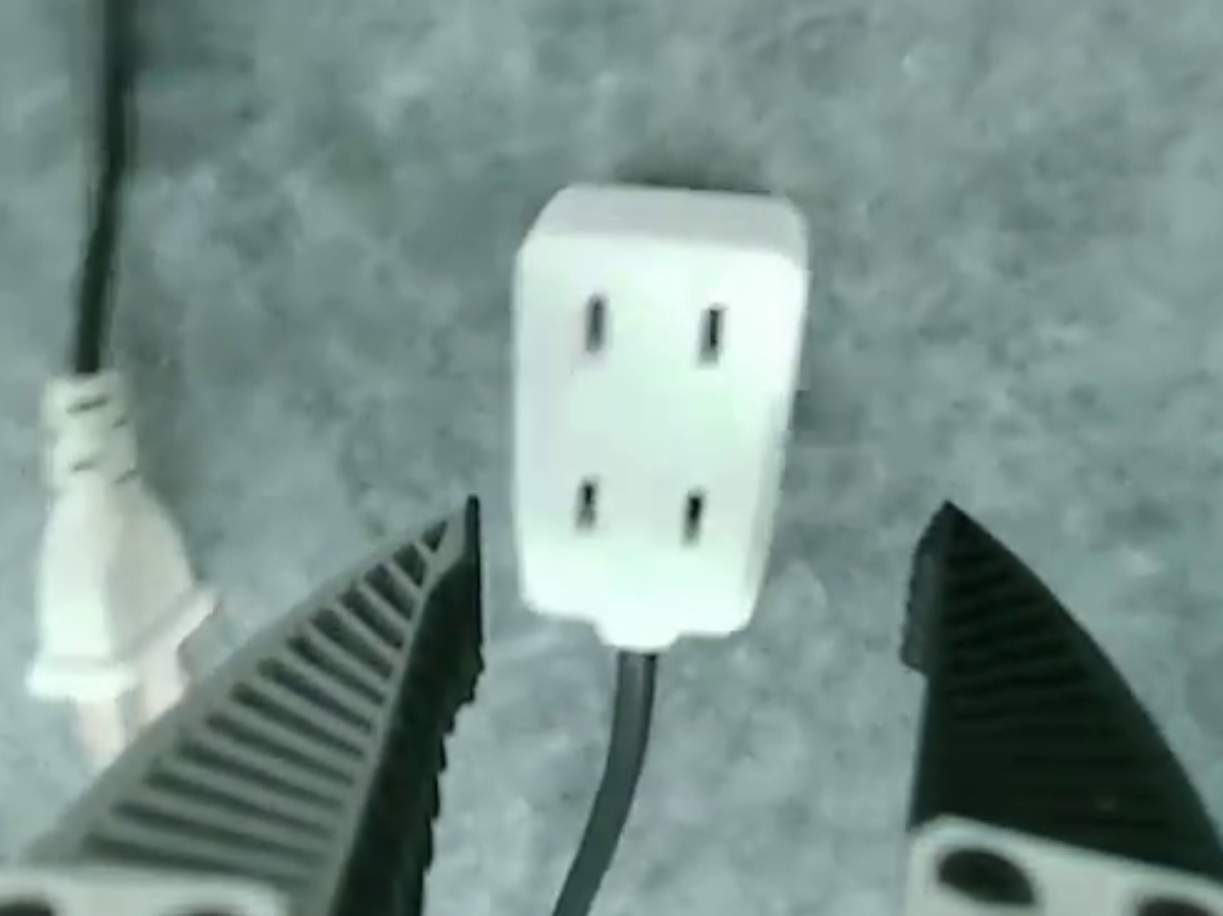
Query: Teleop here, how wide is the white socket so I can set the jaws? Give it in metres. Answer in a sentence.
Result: The real width of the white socket is roughly 0.030 m.
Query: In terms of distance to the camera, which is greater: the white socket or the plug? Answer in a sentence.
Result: Between the white socket and the plug, the more distant from the lens is the plug.
